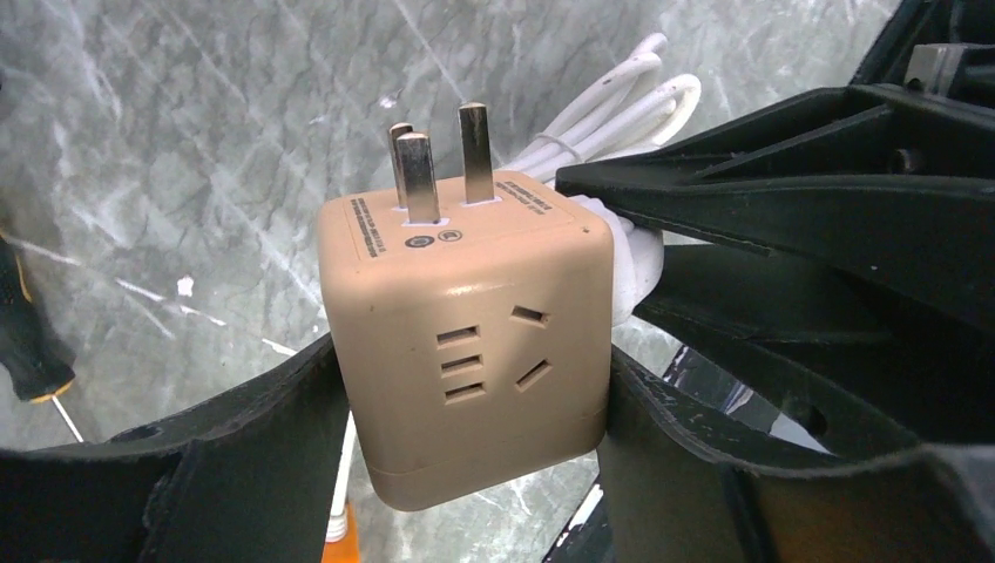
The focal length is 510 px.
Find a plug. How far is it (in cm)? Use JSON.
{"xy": [465, 260], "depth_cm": 8.9}
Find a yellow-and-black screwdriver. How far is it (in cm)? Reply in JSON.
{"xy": [42, 375], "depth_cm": 18.2}
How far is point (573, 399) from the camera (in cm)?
10.8
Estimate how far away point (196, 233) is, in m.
0.200
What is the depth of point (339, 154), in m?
0.212
